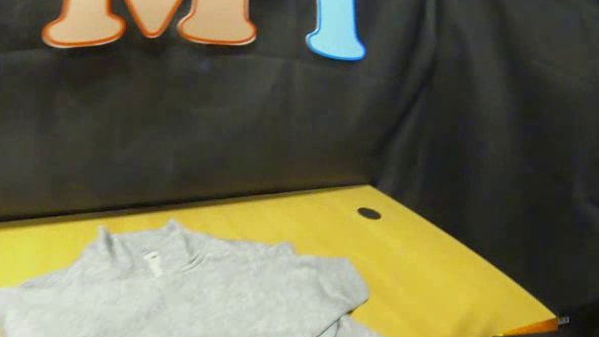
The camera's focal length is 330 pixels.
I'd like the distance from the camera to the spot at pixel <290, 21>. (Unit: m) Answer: 0.530 m
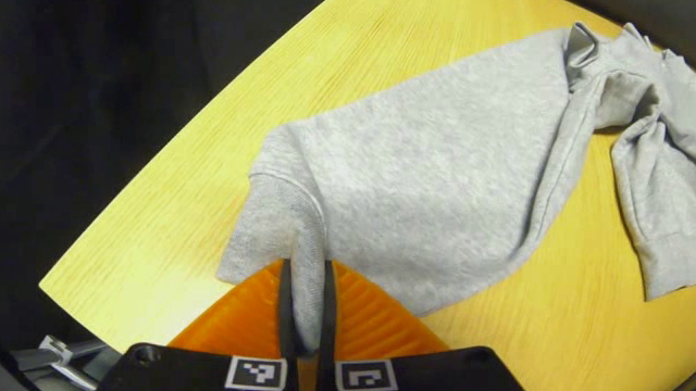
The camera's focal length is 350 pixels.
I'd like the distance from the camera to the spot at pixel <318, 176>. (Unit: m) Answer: 0.184 m
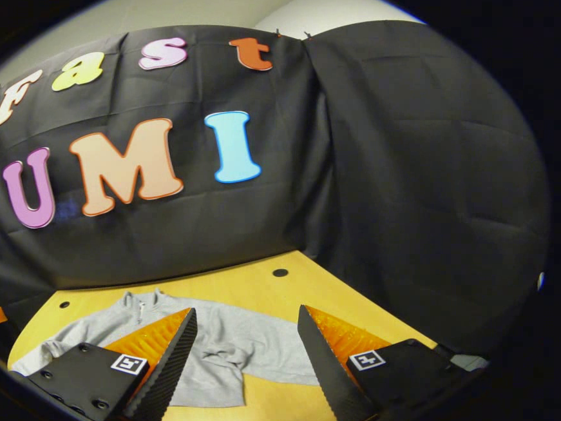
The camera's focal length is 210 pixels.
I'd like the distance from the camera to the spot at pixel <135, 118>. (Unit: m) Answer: 0.576 m
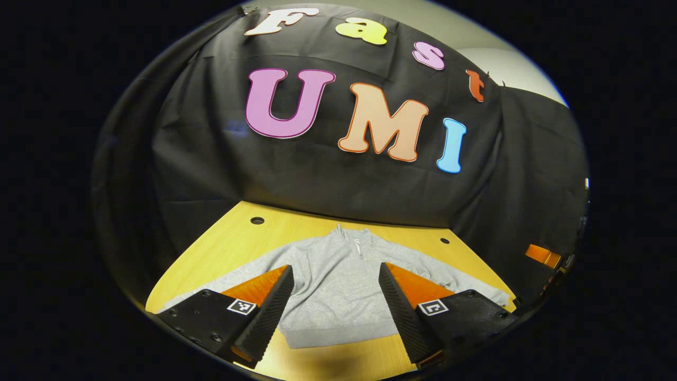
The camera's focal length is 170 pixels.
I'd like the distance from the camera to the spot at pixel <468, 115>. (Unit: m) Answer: 0.534 m
